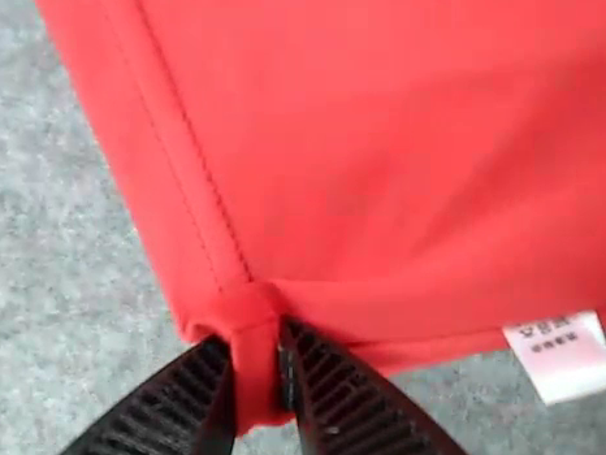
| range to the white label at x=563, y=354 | 5 inches |
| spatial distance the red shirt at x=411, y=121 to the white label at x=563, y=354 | 2 inches |
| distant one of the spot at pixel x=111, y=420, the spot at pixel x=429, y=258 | the spot at pixel x=429, y=258 |
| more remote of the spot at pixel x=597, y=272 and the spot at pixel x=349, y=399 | the spot at pixel x=597, y=272 |
